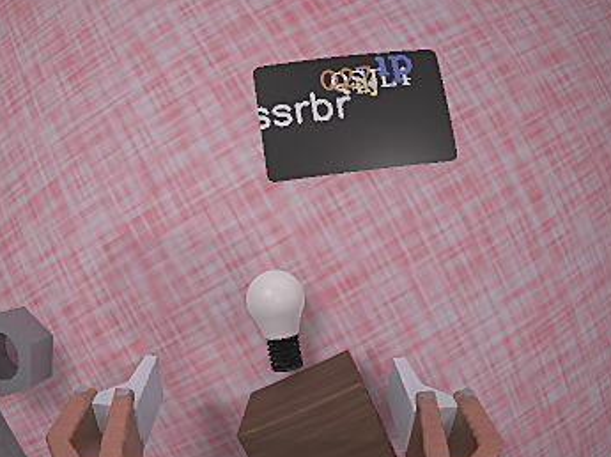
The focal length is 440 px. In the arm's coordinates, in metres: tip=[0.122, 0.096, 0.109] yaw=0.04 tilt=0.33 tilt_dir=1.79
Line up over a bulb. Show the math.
Bulb: at (278, 316)
Going straight down, the gripper lands at: (278, 363)
Offset right in the image ≈ 0.001 m
Offset up in the image ≈ 0.026 m
Image right, in the arm's axes = (cos(yaw), sin(yaw)) = (cos(0.04), sin(0.04)) = (0.999, 0.040)
Image up, in the arm's axes = (-sin(yaw), cos(yaw)) = (-0.040, 0.999)
Move = offset right × image right + offset up × image up = 0.001 × (0.999, 0.040) + 0.026 × (-0.040, 0.999) = (0.000, 0.026) m
New position = tip + move = (0.122, 0.096) + (0.000, 0.026) = (0.122, 0.122) m
Distance to move = √(0.000² + 0.026²) = 0.026 m
Lined up already (within 0.02 m)? 0.026 ≥ 0.02, so no
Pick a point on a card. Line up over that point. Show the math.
Card: at (353, 114)
Going straight down, the gripper lands at: (278, 363)
Offset right in the image ≈ 0.032 m
Offset up in the image ≈ 0.110 m
Image right, in the arm's axes = (cos(yaw), sin(yaw)) = (cos(0.04), sin(0.04)) = (0.999, 0.040)
Image up, in the arm's axes = (-sin(yaw), cos(yaw)) = (-0.040, 0.999)
Move = offset right × image right + offset up × image up = 0.032 × (0.999, 0.040) + 0.110 × (-0.040, 0.999) = (0.028, 0.111) m
New position = tip + move = (0.122, 0.096) + (0.028, 0.111) = (0.150, 0.207) m
Distance to move = √(0.028² + 0.111²) = 0.114 m
Lined up already (within 0.02 m)? 0.114 ≥ 0.02, so no
